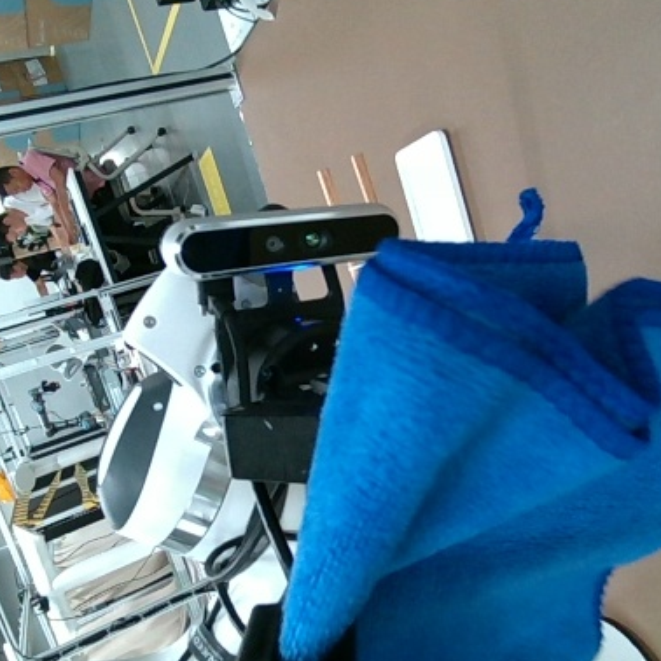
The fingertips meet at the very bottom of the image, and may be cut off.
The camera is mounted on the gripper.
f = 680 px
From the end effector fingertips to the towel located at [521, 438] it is 3.0 in.
